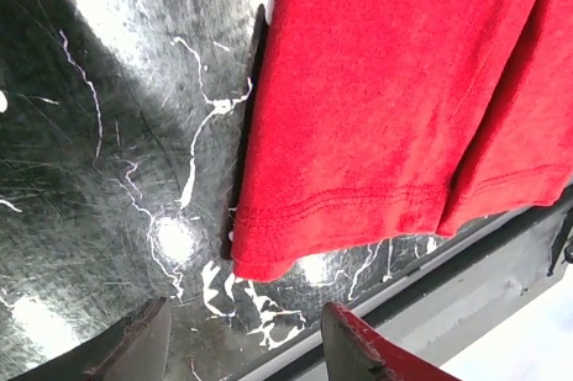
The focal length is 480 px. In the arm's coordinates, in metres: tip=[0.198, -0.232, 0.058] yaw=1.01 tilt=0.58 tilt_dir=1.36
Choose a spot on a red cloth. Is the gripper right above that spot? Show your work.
Red cloth: pixel (437, 84)
Going straight down, the gripper lands at: (178, 229)
Gap right in the picture ~ 0.116 m
Gap up in the picture ~ 0.040 m
Picture right, in the arm's axes = (cos(yaw), sin(yaw)) = (cos(1.01), sin(1.01)) = (0.532, 0.847)
Picture up, in the arm's axes = (-sin(yaw), cos(yaw)) = (-0.847, 0.532)
Move = gap right * picture right + gap up * picture up = 0.116 * (0.532, 0.847) + 0.040 * (-0.847, 0.532) = (0.028, 0.120) m
Goal = tip + move = (0.198, -0.232) + (0.028, 0.120) = (0.226, -0.112) m
Distance to move = sqrt(0.028**2 + 0.120**2) = 0.123 m
Lined up (within 0.02 m)? 0.123 >= 0.02, so no
